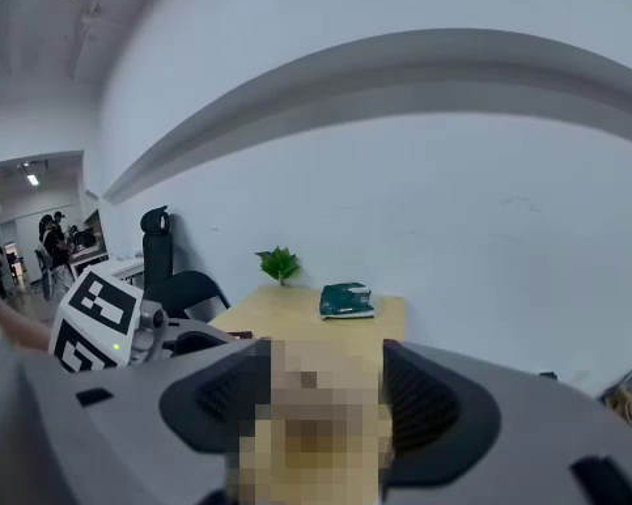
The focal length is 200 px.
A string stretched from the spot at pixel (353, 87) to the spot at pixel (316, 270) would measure 660 mm.
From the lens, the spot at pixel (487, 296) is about 509 mm away.
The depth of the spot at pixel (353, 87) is 504 mm.
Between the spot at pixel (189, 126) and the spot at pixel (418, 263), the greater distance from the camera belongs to the spot at pixel (189, 126).
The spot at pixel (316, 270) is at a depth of 768 mm.
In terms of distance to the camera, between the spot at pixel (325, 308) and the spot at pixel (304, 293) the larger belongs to the spot at pixel (304, 293).
